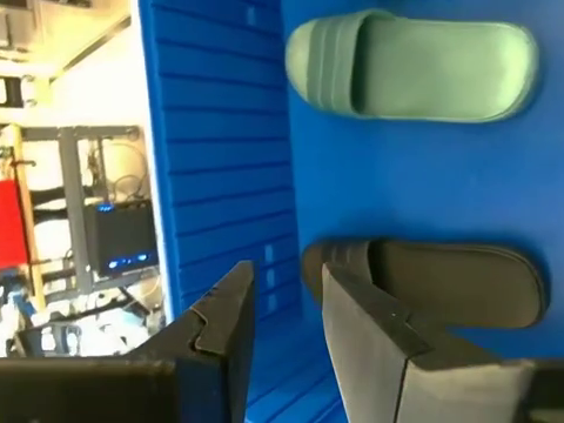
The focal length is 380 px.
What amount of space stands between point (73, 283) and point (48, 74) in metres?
3.113

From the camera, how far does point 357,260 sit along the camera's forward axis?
1.389 ft

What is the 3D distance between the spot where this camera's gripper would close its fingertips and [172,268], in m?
0.299

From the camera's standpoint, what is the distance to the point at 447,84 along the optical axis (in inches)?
13.38

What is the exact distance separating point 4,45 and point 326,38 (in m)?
5.299

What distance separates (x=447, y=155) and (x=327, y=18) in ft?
0.611

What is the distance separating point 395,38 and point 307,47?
10.0cm

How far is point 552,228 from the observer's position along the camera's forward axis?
0.321 metres

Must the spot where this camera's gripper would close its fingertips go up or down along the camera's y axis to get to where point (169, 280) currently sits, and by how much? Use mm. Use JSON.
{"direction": "down", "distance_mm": 50}

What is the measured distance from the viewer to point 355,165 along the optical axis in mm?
445

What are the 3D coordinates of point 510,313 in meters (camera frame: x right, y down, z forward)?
(0.199, 0.089, 0.342)

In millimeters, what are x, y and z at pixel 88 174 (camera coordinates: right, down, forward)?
(-1590, -304, 3031)

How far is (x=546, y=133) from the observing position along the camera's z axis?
31.5 cm

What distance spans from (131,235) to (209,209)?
2.574 metres

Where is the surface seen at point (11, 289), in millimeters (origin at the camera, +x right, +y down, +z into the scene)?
(-2047, 591, 2731)

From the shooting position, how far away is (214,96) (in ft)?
1.357

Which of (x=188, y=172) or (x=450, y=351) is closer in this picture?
(x=450, y=351)

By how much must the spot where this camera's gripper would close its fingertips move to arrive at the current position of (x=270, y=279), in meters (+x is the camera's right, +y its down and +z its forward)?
(-0.018, 0.066, 0.373)

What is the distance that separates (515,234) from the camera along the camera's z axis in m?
0.340

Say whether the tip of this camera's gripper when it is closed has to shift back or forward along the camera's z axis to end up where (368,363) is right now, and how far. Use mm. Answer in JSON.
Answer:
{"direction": "back", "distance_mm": 35}

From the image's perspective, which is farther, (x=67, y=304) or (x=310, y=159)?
(x=67, y=304)

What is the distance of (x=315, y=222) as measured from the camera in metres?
0.500

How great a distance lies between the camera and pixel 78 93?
13.013ft

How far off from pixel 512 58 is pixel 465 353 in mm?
317

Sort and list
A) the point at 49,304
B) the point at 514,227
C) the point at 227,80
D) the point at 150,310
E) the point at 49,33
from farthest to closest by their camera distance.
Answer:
the point at 49,33
the point at 150,310
the point at 49,304
the point at 227,80
the point at 514,227

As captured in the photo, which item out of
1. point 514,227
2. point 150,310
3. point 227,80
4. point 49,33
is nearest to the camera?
point 514,227

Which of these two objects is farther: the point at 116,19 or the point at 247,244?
the point at 116,19
